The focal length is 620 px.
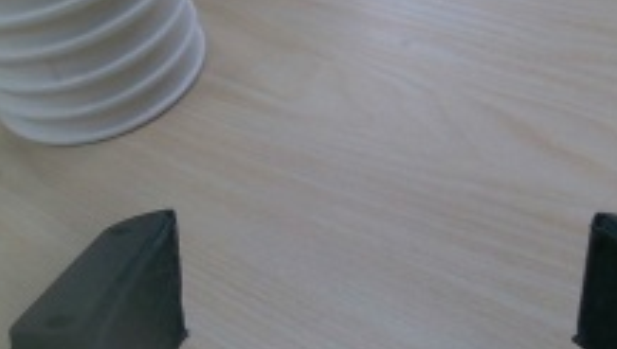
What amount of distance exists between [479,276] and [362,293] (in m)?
0.03

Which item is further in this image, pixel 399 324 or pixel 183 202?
pixel 183 202

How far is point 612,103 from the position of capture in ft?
0.68

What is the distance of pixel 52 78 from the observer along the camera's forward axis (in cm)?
21.2

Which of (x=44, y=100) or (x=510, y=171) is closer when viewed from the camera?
(x=510, y=171)

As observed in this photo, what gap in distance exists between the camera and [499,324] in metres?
0.16

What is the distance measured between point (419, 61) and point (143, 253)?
0.17m

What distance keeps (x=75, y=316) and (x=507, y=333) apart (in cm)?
12.0

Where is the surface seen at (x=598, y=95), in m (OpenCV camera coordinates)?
(0.100, -0.027, 0.211)

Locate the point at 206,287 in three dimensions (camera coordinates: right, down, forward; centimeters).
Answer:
(-3.0, 3.3, 18.0)

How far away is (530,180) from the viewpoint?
19.0 centimetres

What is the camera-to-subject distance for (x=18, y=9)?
0.19 m

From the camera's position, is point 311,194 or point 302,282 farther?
point 311,194

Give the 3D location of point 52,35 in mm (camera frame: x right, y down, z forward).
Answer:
(-81, -44, 202)

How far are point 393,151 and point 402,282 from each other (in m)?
0.05

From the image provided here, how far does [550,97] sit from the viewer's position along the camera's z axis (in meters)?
0.21

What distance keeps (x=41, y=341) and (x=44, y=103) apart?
17.2 centimetres

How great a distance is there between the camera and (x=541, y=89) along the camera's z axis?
0.712 ft

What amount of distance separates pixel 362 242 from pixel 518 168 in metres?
0.06

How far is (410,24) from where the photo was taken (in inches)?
10.00

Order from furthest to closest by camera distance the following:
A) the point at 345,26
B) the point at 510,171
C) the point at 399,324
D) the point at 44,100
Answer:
the point at 345,26 → the point at 44,100 → the point at 510,171 → the point at 399,324

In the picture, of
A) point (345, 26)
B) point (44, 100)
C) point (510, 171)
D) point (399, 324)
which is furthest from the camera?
point (345, 26)

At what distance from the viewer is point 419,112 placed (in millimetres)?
218
